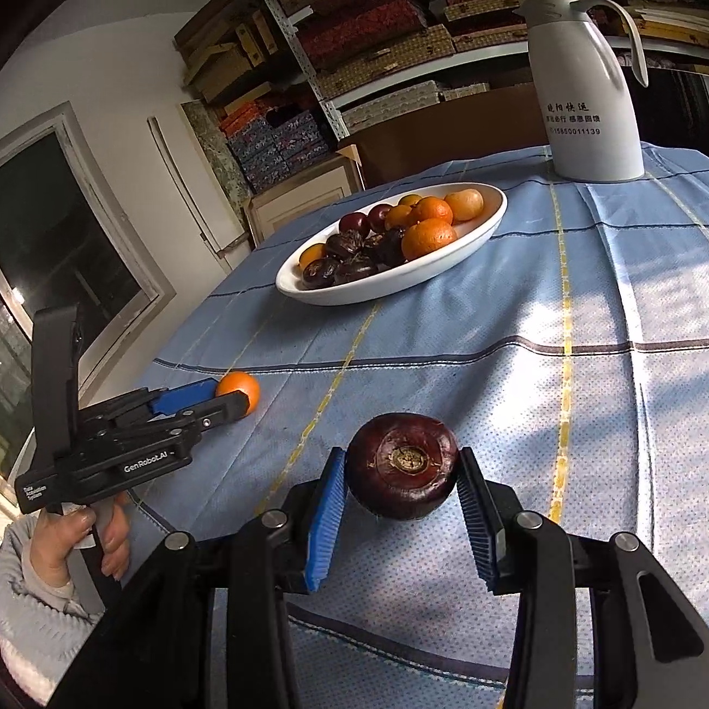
A box must be placed so both the white thermos jug and the dark round fruit located at 399,456 are to its right in the image. Which one should it sit just beside, the white thermos jug or the dark round fruit located at 399,456?
the dark round fruit
If the white thermos jug were pulled directly toward the orange located at 429,235, would it move to the left or right in the image?
left
Would `dist(the dark round fruit located at 399,456) < dist(the white thermos jug)` evaluate to true, with dist measured from the camera?
yes
If a hook dragged the white bowl located at 475,232 horizontally until it lined up with the picture's centre, would it move left or right?
left
